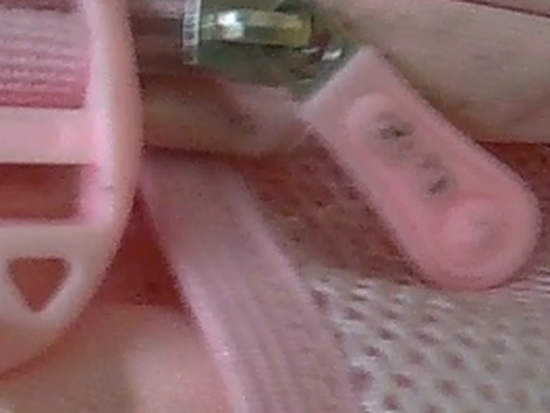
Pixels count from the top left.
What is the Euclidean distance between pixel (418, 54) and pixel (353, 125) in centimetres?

1.1

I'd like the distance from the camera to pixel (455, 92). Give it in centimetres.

8.0

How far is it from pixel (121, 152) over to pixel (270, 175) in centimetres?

1.7

